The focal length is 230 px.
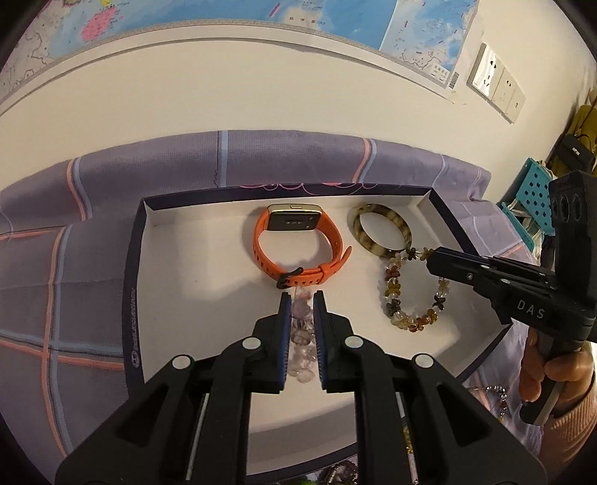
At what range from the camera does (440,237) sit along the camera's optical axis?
0.232 m

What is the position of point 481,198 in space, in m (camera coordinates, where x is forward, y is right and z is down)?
(0.448, 0.465, -0.108)

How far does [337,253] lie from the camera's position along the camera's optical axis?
16.6cm

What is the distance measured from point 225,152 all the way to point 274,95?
0.075 m

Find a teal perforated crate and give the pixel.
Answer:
(530, 194)

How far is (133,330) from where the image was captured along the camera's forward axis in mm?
94

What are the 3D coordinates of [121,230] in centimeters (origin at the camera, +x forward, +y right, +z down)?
(15.0, -15.1, -0.9)

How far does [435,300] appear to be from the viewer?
6.81 inches

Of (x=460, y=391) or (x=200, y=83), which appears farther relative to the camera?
(x=200, y=83)

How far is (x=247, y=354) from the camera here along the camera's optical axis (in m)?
0.072

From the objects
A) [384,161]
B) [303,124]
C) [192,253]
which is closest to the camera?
[192,253]

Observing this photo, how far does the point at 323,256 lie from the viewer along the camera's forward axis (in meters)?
0.178

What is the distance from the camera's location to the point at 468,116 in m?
0.271

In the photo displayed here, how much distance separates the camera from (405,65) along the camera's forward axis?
0.190 meters

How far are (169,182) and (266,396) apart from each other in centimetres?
19.9

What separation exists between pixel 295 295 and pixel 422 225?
0.581 ft

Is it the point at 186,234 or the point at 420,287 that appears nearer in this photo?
the point at 186,234

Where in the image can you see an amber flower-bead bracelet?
(414, 295)

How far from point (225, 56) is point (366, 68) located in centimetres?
14.5

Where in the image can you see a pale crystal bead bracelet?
(302, 336)

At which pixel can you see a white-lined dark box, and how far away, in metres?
(134, 261), 0.118 metres

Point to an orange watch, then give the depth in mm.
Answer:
(299, 243), 181 mm

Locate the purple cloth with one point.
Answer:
(75, 224)
